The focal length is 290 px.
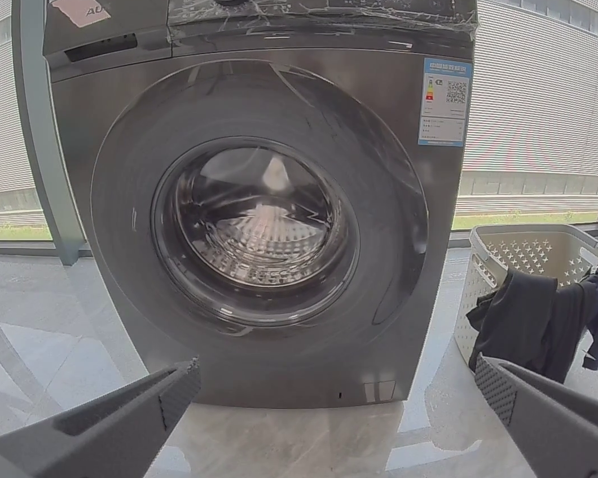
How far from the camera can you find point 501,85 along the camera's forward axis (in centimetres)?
96.8

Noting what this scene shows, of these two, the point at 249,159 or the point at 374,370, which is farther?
the point at 374,370

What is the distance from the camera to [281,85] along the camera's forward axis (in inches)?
12.60

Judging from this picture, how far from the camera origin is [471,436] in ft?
1.72

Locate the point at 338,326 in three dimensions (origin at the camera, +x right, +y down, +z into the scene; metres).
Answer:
(0.067, 0.152, 0.497)

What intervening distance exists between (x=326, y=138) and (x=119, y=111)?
0.915 ft

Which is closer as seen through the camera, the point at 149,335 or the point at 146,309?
the point at 146,309

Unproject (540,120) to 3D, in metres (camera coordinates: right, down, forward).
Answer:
(1.117, -0.543, 1.022)

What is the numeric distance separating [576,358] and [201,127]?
110.9 cm

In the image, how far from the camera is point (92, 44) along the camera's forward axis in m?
0.29

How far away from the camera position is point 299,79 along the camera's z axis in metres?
0.31

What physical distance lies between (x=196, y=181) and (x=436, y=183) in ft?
1.09

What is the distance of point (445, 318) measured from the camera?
2.839ft

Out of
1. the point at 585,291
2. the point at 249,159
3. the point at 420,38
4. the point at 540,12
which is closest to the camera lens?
the point at 420,38

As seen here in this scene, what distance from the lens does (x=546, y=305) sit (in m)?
0.45

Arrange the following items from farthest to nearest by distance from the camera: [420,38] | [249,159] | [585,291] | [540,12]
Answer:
[540,12] → [585,291] → [249,159] → [420,38]

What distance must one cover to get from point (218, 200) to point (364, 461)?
58.6cm

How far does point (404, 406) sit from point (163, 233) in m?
0.64

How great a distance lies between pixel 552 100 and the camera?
0.97 metres

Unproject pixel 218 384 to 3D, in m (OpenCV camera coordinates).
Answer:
(-0.179, 0.316, 0.601)

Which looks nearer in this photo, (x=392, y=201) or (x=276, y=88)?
(x=276, y=88)

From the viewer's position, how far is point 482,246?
58.8 centimetres

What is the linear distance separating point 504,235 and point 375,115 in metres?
0.60
